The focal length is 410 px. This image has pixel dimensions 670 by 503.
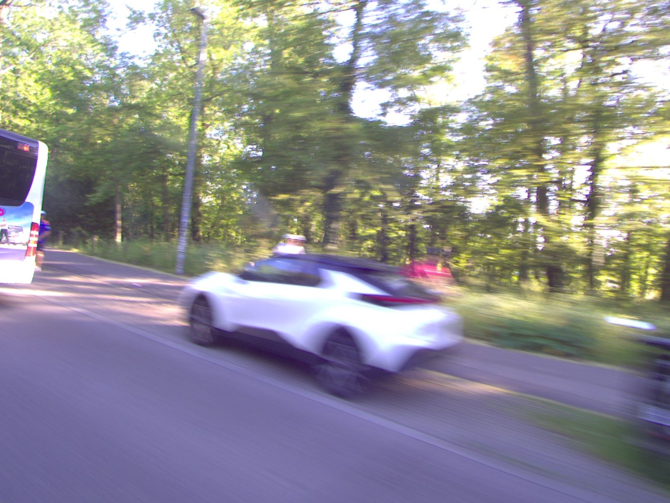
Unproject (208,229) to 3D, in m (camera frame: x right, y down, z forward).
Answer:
(-14.21, -2.43, 47.59)

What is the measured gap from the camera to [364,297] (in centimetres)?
473

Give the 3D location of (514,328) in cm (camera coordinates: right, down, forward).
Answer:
(370, 152, 830)

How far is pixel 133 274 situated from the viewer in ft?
46.7

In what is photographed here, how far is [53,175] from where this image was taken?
7124 millimetres

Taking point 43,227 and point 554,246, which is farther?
point 554,246

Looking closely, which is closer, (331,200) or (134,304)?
(134,304)

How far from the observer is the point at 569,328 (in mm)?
7859

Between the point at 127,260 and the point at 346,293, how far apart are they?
1464 cm

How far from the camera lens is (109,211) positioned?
24.4 metres

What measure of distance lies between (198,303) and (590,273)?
14457mm

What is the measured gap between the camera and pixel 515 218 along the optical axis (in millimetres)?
19283

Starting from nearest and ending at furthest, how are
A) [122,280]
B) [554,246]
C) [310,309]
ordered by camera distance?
[310,309] < [122,280] < [554,246]

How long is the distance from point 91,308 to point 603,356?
32.4ft

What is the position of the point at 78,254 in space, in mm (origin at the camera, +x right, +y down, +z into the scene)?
(-11637, 133, 19442)

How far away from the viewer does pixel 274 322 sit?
17.6 feet

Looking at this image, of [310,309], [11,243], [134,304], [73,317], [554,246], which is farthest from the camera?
[554,246]

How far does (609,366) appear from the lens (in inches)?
286

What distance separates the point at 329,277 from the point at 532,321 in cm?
536

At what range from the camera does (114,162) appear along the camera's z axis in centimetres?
1783

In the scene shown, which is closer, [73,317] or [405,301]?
[405,301]

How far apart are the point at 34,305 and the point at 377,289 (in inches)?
275

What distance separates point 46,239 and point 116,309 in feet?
6.40
